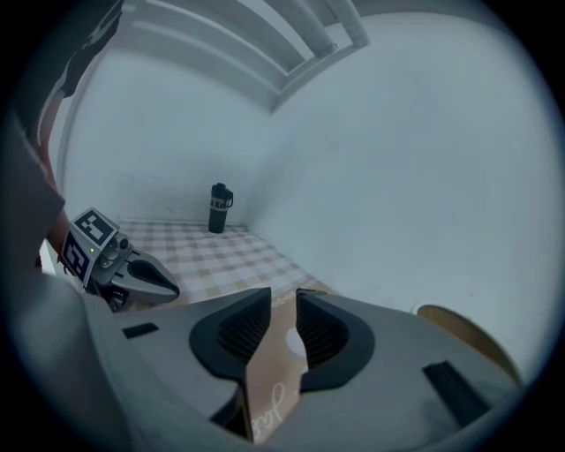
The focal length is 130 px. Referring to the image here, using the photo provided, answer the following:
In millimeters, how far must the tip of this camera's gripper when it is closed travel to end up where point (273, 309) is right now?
219

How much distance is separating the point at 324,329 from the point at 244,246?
0.490m

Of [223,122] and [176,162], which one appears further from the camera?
[223,122]

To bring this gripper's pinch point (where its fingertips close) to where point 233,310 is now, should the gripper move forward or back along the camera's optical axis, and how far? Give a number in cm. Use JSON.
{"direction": "back", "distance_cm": 4.4}

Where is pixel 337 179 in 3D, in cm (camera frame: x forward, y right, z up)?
(41.6, 18.3, 14.1)

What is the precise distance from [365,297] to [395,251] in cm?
16.2

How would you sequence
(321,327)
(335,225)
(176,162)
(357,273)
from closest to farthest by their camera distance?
(321,327) → (357,273) → (335,225) → (176,162)

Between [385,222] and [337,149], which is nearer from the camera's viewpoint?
[385,222]

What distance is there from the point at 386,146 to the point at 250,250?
591 mm

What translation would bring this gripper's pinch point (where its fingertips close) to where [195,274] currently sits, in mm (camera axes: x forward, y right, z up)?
(188, -219, -82)

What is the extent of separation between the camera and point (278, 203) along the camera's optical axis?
1.937 feet

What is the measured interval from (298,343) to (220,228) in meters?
0.525

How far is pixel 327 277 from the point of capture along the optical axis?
41.9 cm

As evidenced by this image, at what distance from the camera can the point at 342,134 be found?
404 millimetres

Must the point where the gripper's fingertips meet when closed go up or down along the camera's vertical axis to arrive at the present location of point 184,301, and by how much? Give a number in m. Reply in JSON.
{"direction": "down", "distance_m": 0.108}

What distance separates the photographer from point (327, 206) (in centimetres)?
43.7

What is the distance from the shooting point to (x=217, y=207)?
0.528 metres

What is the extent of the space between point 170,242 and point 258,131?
710 millimetres

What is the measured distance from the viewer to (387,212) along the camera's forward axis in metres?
0.313

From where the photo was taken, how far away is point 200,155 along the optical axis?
0.538 m

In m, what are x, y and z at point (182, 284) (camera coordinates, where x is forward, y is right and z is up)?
(0.245, -0.230, -0.144)

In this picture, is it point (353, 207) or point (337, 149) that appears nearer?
point (353, 207)

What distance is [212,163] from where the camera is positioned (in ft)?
1.928

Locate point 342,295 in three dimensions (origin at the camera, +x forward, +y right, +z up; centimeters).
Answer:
(37.7, 19.0, -23.8)

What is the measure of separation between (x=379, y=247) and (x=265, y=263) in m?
0.362

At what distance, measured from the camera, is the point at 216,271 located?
33.5 cm

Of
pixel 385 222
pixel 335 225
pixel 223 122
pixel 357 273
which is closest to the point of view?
pixel 385 222
